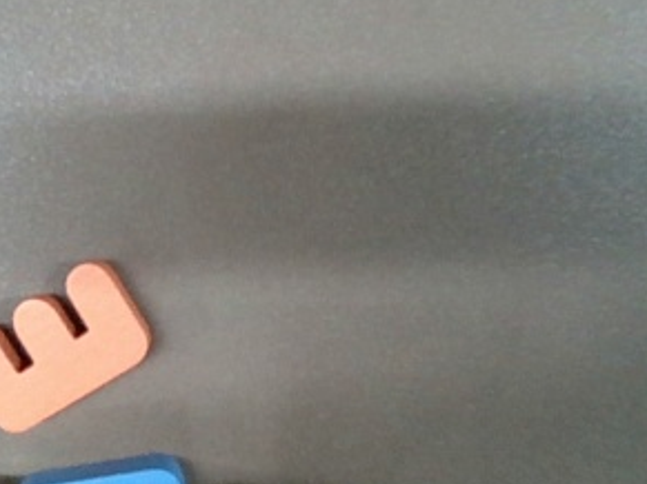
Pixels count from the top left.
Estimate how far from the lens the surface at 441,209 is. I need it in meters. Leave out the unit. 0.161
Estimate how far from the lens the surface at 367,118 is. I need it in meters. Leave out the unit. 0.158
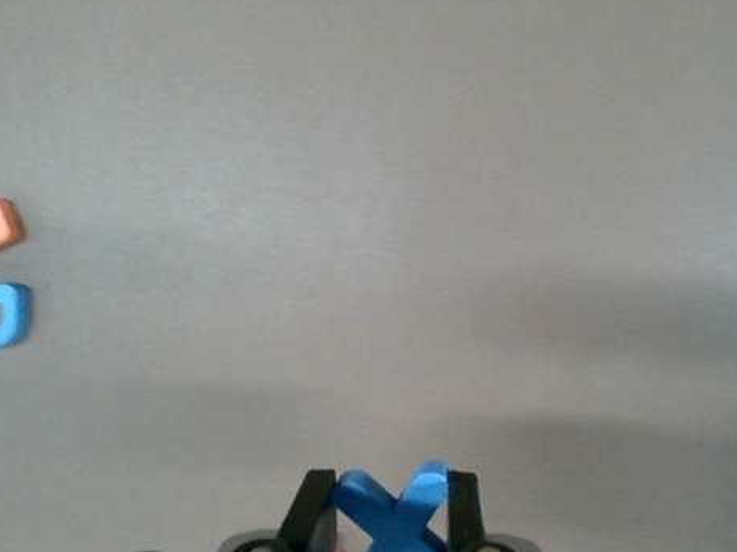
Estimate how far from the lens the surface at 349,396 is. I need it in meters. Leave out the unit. 0.269
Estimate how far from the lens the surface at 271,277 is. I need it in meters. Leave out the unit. 0.273
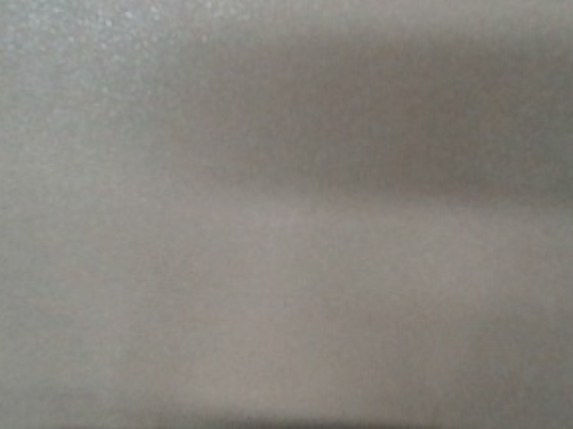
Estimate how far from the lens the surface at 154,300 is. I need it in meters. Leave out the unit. 0.153
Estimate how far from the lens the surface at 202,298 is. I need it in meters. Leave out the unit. 0.152
